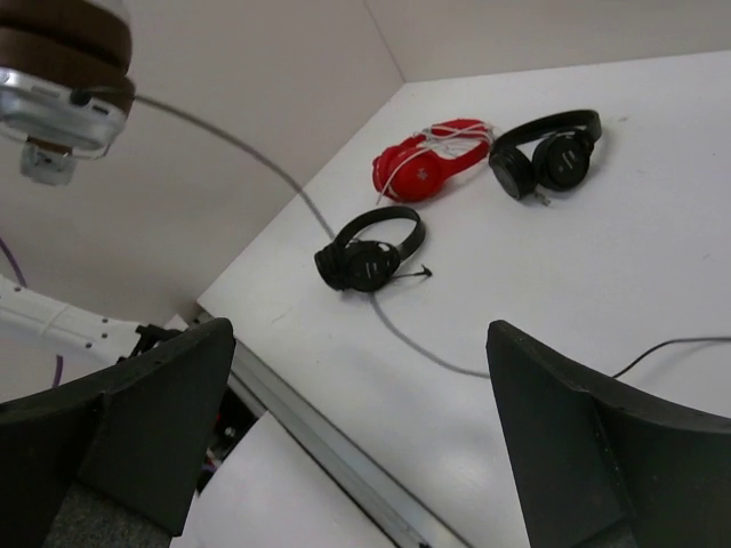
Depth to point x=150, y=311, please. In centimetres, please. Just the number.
84.1
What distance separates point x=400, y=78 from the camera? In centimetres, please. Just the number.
106.5
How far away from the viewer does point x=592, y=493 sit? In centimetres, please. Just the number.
7.6
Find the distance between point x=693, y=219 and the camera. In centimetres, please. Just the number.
45.7
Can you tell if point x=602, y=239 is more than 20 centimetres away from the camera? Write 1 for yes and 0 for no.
1
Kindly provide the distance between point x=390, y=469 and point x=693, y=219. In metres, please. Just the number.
0.402
